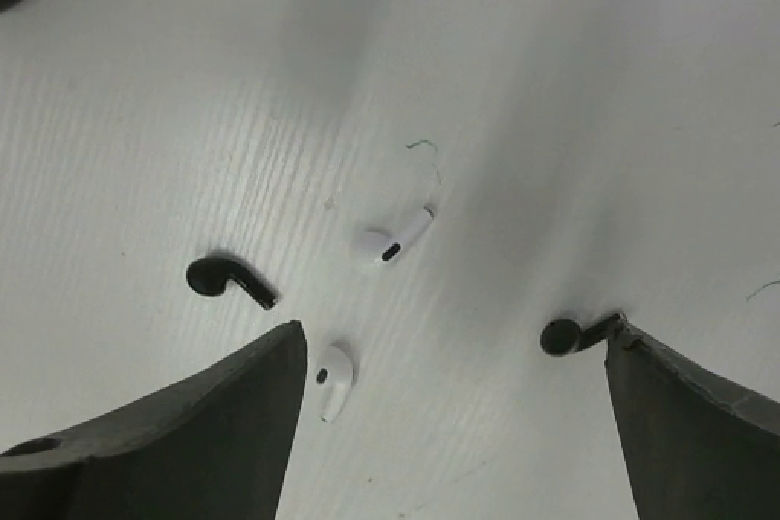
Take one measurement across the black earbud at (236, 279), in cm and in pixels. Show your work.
Actual size ~ 2.9 cm
Endpoints: (188, 269), (270, 287)
Size in pixels = sqrt((270 - 188)**2 + (287 - 269)**2) = 84 px
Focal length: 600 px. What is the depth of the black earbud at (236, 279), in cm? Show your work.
Depth = focal length * actual size / size in pixels = 600 * 2.9 / 84 = 20.7 cm
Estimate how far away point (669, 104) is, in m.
0.202
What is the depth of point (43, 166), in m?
0.215
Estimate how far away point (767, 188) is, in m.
0.208
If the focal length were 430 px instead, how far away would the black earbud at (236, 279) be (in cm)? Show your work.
Depth = focal length * actual size / size in pixels = 430 * 2.9 / 84 = 14.8 cm
